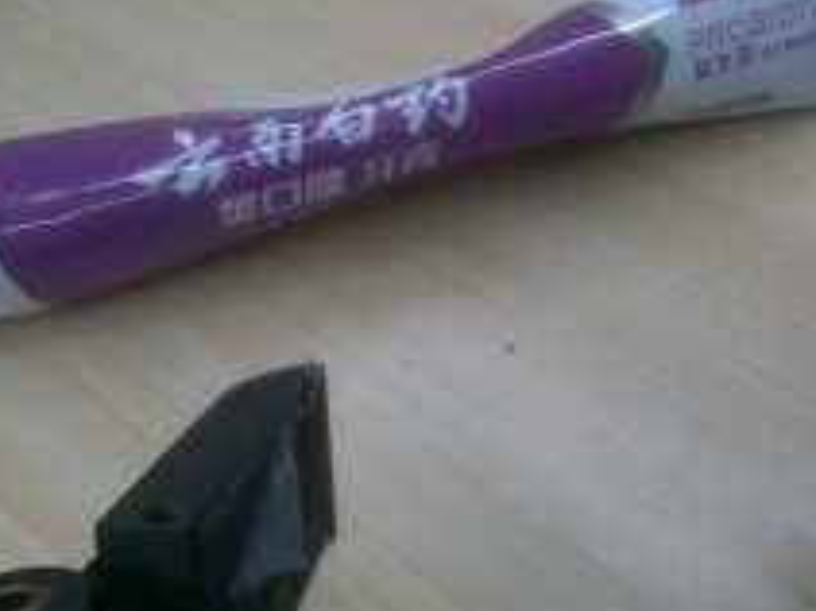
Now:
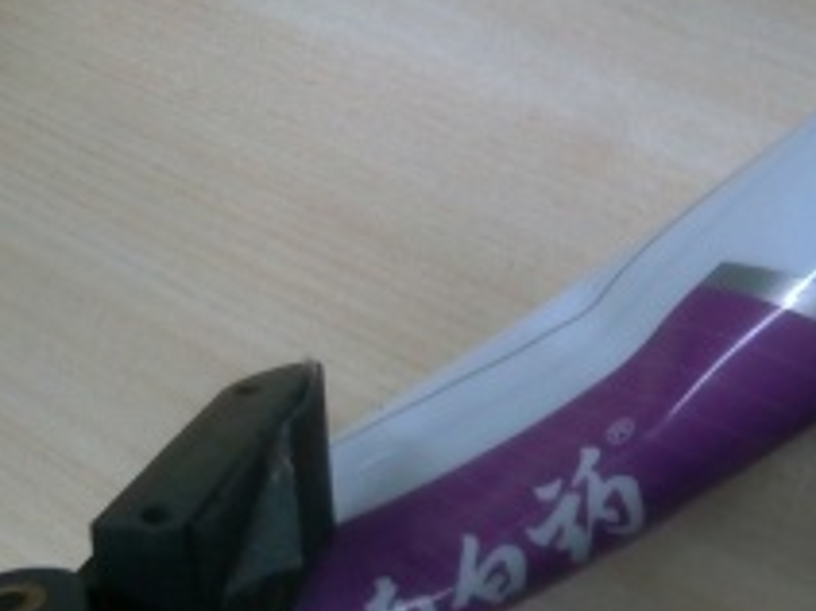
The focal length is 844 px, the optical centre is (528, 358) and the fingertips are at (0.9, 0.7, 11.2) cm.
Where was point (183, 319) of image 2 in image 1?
[162, 64]
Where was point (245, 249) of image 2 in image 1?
[227, 31]
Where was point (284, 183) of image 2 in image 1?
[271, 0]
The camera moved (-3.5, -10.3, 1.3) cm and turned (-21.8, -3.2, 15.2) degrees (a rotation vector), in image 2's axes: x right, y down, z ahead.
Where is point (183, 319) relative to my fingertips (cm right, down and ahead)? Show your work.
Same point in image 1: (162, 64)
Lens distortion: small
Without the rotation = (162, 64) rotated by (21.8, 3.2, -15.2) degrees = (23, -219)
Disparity in y = -219 - 319 = -538 px
Pixels from centre = -219 - 358 = -577 px
Depth = (focal length * move down - pixels from centre * move ahead) / disparity = (844 * (-10.3) - (-577) * 1.3) / (-538) = (-8693.2 - (-750.1)) / (-538) = -7943.1 / (-538) = 14.8 cm
Right of the camera = (x - centre x) * depth / focal length = (183 - 528) * 14.8 / 844 = -6.0 cm
Down from the camera = (y - centre y) * depth / focal length = (319 - 358) * 14.8 / 844 = -0.7 cm
Offset = (right, down, depth) - fingertips = (-6.0, -0.7, 14.8) - (0.9, 0.7, 11.2) = (-6.9, -1.4, 3.6) cm
Between the fingers? no
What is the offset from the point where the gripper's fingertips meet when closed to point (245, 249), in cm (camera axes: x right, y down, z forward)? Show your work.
Same point in image 1: (227, 31)
Lens distortion: small
Without the rotation = (227, 31) rotated by (21.8, 3.2, -15.2) degrees = (75, -290)
Disparity in y = -290 - 249 = -539 px
Pixels from centre = -290 - 358 = -648 px
Depth = (focal length * move down - pixels from centre * move ahead) / disparity = (844 * (-10.3) - (-648) * 1.3) / (-539) = (-8693.2 - (-842.4)) / (-539) = -7850.8 / (-539) = 14.6 cm
Right of the camera = (x - centre x) * depth / focal length = (245 - 528) * 14.6 / 844 = -4.9 cm
Down from the camera = (y - centre y) * depth / focal length = (249 - 358) * 14.6 / 844 = -1.9 cm
Offset = (right, down, depth) - fingertips = (-4.9, -1.9, 14.6) - (0.9, 0.7, 11.2) = (-5.8, -2.6, 3.4) cm
Between the fingers? no
